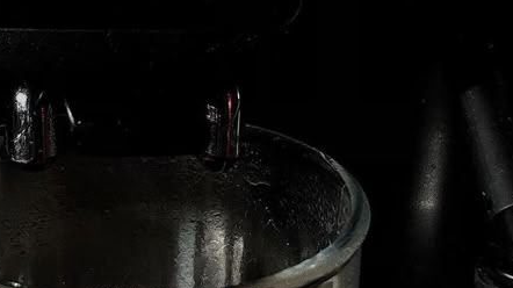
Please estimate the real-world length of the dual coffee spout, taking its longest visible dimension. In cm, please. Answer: approx. 4.0cm
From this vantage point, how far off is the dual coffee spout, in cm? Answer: approx. 35.0cm
